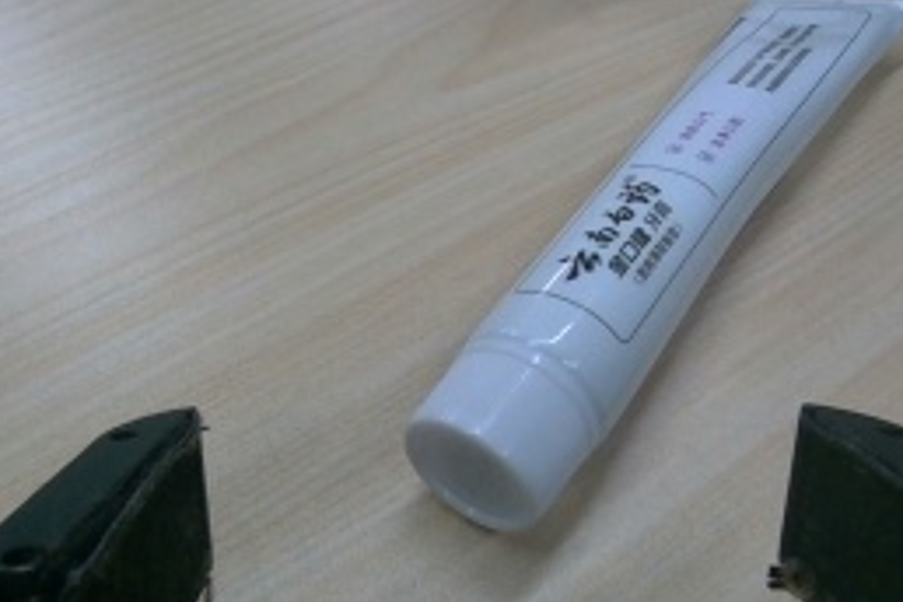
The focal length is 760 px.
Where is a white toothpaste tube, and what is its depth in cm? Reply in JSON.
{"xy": [523, 407], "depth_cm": 12.1}
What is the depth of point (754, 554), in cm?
13.4
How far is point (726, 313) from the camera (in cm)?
16.7
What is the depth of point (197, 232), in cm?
18.4
